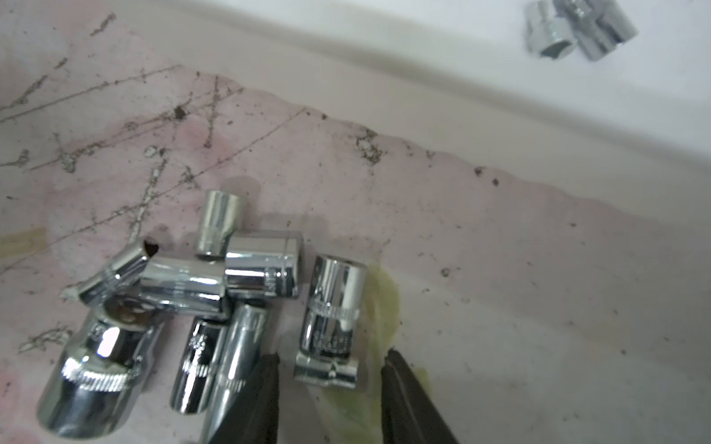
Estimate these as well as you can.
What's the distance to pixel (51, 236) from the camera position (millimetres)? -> 99 mm
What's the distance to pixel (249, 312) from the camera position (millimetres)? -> 93 mm
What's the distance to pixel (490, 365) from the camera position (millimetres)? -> 107 mm
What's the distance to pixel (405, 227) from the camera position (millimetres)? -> 107 mm
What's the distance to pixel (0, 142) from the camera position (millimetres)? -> 99 mm
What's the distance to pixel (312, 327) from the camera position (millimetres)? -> 93 mm
